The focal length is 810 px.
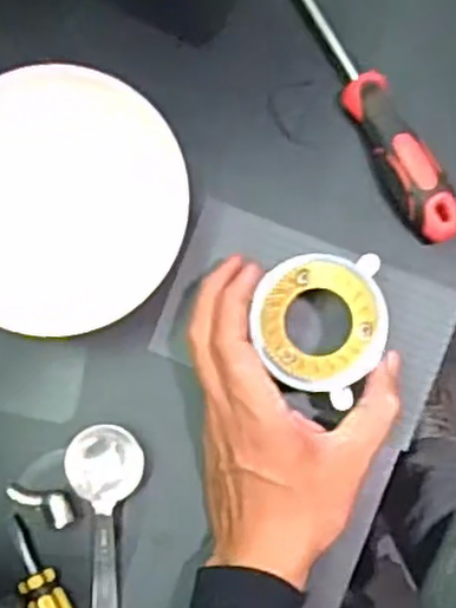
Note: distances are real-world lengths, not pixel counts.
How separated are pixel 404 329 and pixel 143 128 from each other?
0.19m

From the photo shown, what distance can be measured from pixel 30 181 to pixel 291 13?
0.19 metres

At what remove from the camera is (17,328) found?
1.423ft

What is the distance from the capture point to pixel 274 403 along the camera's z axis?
0.41 meters

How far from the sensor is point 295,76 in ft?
1.69

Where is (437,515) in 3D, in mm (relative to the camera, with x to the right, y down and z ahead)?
(257, 259, 978)

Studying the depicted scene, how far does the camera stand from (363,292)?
0.44 m

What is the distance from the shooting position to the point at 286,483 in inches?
16.25

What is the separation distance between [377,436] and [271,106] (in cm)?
21.6

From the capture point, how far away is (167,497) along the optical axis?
1.572 ft

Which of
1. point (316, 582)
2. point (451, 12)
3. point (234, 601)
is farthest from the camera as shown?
point (451, 12)

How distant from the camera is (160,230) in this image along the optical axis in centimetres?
44.1

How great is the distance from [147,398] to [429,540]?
602mm

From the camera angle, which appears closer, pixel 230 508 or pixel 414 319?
pixel 230 508

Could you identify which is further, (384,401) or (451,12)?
(451,12)

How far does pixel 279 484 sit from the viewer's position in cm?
41.3

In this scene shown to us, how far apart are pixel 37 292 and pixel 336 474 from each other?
18.6 centimetres

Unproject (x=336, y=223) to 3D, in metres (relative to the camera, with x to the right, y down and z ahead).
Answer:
(0.065, -0.047, 0.497)

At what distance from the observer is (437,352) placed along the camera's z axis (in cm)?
48.2

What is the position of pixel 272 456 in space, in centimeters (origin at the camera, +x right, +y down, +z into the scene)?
(2.3, 7.8, 41.1)

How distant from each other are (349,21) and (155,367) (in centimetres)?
23.3

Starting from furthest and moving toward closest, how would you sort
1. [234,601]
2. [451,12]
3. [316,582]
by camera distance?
[451,12]
[316,582]
[234,601]

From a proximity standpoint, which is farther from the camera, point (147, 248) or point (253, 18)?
point (253, 18)
